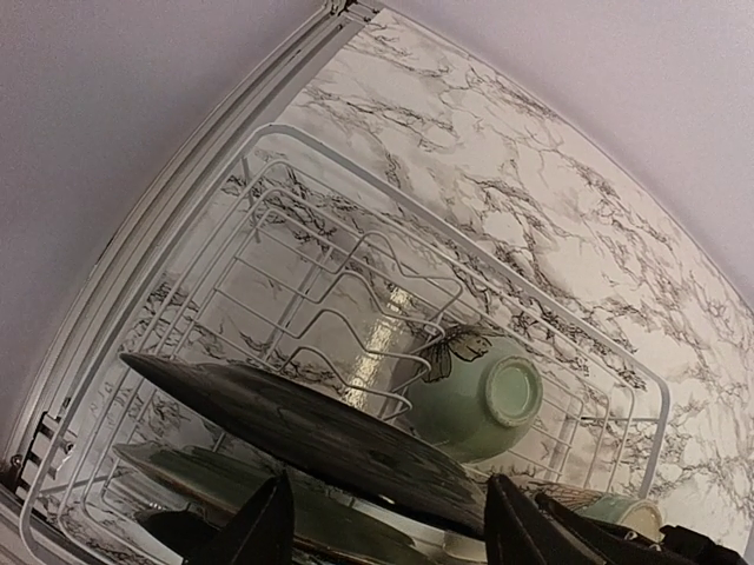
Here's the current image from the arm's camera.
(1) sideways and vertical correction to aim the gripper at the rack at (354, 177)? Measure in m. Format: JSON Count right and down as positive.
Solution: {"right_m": -0.032, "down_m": -0.031}
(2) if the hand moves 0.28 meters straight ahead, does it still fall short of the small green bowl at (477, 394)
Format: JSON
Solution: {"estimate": false}
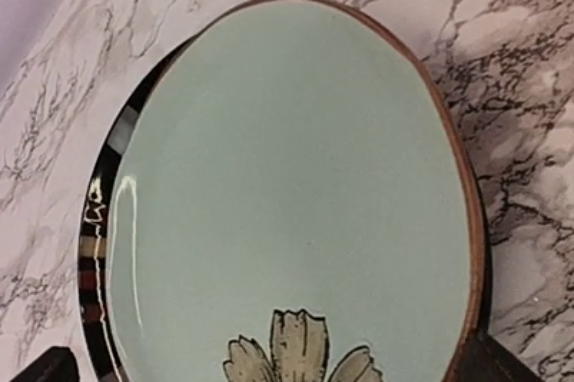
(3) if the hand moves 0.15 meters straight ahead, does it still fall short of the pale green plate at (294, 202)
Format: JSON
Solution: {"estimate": false}
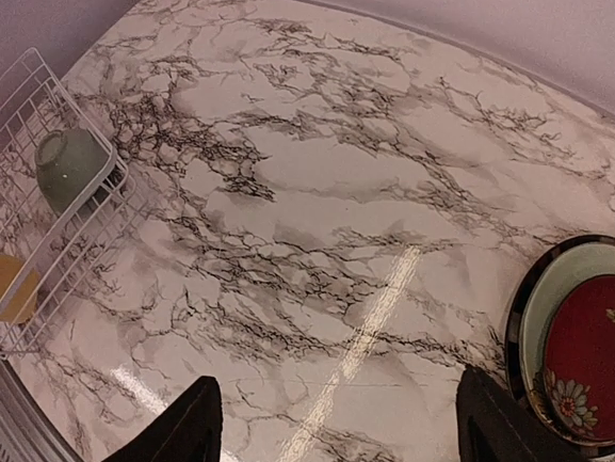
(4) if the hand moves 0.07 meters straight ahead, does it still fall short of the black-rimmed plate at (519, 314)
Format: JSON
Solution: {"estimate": true}
